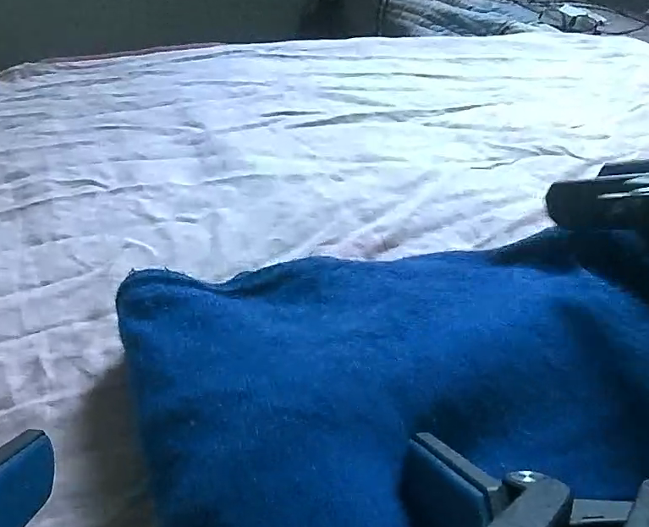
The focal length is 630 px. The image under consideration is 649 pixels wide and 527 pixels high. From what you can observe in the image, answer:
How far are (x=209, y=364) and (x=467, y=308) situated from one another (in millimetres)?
82

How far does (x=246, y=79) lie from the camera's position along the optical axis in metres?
0.50

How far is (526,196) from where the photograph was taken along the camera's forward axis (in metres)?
0.35

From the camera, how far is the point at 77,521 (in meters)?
0.17

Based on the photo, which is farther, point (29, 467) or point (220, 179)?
point (220, 179)

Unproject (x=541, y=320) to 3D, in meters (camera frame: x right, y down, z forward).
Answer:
(0.069, 0.017, 0.191)

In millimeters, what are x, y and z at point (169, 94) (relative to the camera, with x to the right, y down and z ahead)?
(-118, -133, 466)

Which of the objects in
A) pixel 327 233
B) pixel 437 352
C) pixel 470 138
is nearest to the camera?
pixel 437 352

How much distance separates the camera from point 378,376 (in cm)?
15.9

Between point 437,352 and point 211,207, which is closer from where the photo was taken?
point 437,352

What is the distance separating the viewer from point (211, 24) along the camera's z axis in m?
1.32

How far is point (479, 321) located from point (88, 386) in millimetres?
139

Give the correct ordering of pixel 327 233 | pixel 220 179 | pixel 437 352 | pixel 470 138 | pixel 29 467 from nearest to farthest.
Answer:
pixel 29 467 → pixel 437 352 → pixel 327 233 → pixel 220 179 → pixel 470 138

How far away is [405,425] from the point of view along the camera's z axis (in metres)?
0.15

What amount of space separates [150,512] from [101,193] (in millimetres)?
211

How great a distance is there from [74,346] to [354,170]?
198 mm

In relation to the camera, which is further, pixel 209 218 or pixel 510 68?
pixel 510 68

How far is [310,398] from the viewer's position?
5.81 inches

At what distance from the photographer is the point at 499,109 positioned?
1.546ft

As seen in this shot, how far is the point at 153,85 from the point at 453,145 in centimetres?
24.5

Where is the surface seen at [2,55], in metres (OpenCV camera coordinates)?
(-0.723, -0.492, 1.253)

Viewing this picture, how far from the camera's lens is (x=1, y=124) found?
1.364ft

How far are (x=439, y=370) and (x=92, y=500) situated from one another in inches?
4.40
